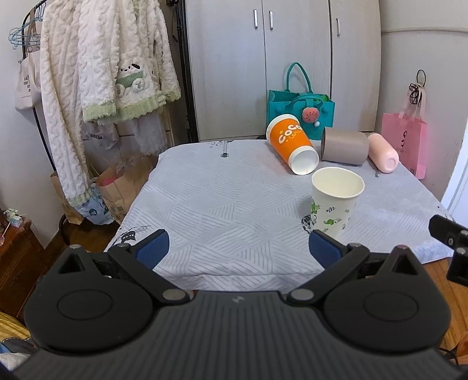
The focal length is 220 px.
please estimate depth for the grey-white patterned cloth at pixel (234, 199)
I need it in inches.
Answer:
14.1 in.
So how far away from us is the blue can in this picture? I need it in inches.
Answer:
I can't spot any blue can.
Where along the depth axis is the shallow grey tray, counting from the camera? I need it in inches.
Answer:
There isn't a shallow grey tray in this view.
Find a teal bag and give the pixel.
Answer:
(301, 111)
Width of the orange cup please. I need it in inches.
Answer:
2.8 in.
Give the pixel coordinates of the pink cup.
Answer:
(382, 155)
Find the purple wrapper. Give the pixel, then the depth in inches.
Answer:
I don't see the purple wrapper anywhere in the frame.
